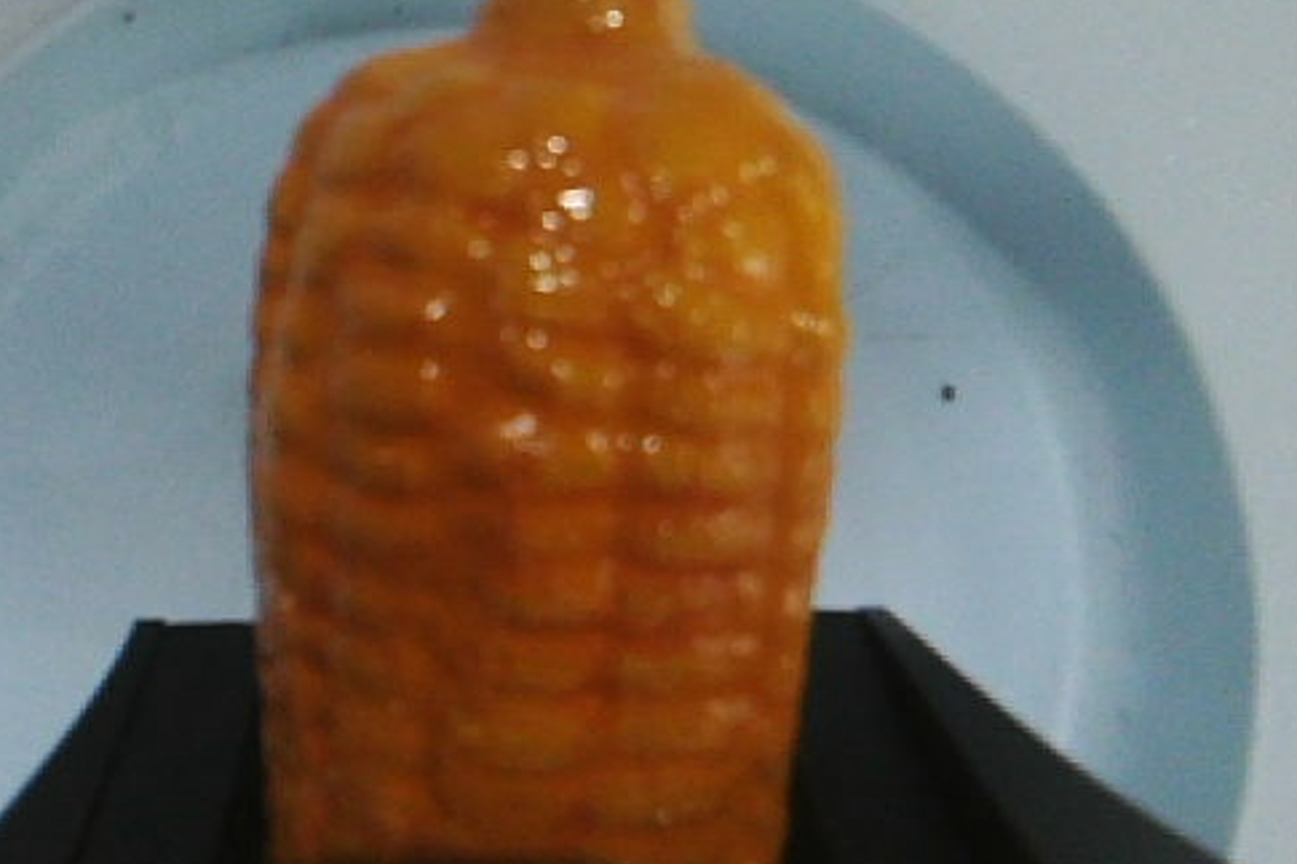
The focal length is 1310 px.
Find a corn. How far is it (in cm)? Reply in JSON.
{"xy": [549, 316], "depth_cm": 7.9}
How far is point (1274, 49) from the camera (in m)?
0.172
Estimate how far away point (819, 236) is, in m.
0.090
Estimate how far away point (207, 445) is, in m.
0.172
